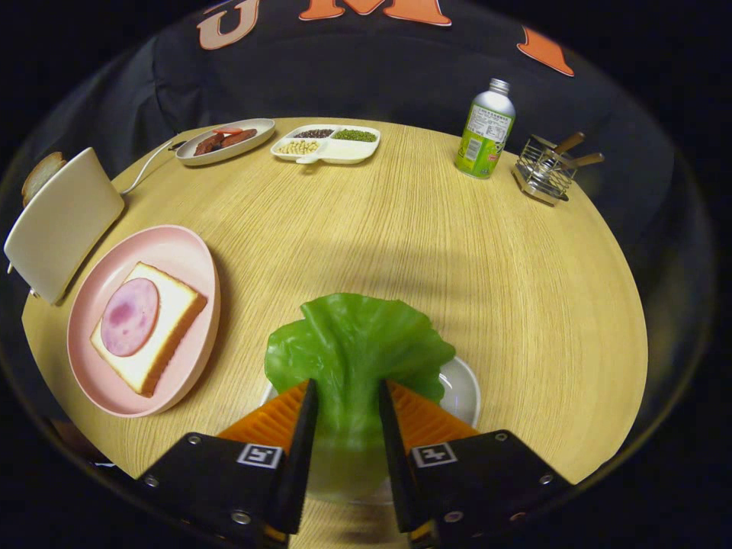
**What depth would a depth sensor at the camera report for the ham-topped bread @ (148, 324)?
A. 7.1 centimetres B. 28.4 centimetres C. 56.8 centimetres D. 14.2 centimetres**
D

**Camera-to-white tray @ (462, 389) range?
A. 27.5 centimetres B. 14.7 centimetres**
B

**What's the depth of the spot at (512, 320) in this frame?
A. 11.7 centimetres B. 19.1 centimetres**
B

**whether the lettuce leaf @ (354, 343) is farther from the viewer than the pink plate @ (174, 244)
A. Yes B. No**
B

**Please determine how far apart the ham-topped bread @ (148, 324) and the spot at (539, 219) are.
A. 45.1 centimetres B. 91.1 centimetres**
A

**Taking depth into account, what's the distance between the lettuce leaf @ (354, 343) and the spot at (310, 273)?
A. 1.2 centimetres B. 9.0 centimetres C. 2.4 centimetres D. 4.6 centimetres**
B

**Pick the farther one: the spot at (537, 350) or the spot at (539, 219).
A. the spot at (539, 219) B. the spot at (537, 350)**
A

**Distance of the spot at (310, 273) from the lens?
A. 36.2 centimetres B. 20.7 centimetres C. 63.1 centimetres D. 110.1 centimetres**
B

